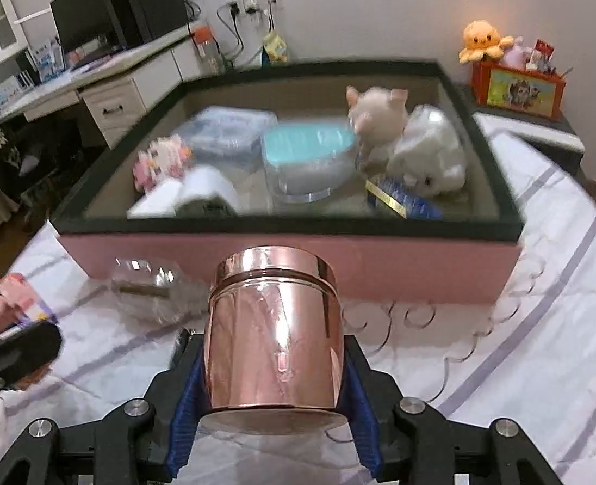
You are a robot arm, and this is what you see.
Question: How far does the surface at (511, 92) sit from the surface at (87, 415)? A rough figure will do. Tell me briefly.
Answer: Just about 50 inches.

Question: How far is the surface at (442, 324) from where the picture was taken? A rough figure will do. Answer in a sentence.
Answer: I'd estimate 6 inches.

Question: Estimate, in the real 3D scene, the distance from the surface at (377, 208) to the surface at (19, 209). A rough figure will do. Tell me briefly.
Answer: Straight line: 104 inches.

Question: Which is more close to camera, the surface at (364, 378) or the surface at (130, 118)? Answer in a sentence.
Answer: The surface at (364, 378) is closer to the camera.

